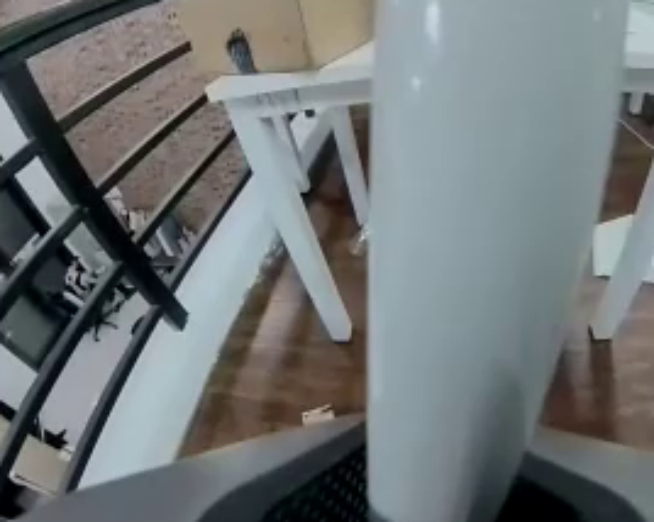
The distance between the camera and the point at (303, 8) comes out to 40.2 centimeters.
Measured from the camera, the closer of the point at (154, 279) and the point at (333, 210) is the point at (154, 279).
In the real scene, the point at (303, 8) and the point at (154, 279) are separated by 82.9 centimeters, point to point.
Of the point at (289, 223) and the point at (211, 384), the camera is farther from the point at (211, 384).
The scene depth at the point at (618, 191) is 117.2 centimeters.
